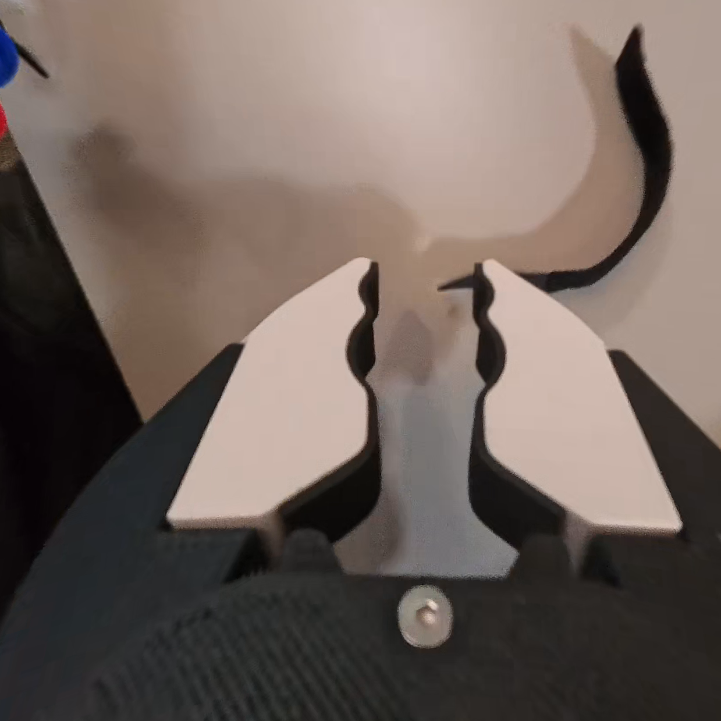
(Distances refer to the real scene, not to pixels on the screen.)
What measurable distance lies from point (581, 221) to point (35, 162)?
25.1cm

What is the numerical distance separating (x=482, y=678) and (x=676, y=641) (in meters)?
0.021

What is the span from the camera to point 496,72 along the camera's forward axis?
174 millimetres

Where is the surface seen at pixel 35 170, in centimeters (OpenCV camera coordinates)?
(-15.0, -9.3, 23.6)

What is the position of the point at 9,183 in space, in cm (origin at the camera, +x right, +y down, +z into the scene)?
(-22.3, -11.9, 32.8)

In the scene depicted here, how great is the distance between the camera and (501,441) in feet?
0.248

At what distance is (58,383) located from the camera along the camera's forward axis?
0.320 metres

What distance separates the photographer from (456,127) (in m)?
0.178

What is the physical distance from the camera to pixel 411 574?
177mm

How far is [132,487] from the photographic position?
76mm

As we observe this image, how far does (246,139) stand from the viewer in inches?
8.09

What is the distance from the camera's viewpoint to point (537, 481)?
69mm

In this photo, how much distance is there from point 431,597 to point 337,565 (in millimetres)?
13

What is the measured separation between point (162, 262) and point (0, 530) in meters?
0.162

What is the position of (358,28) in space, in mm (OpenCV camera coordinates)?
(0, -150, 193)

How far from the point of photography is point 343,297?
111 millimetres
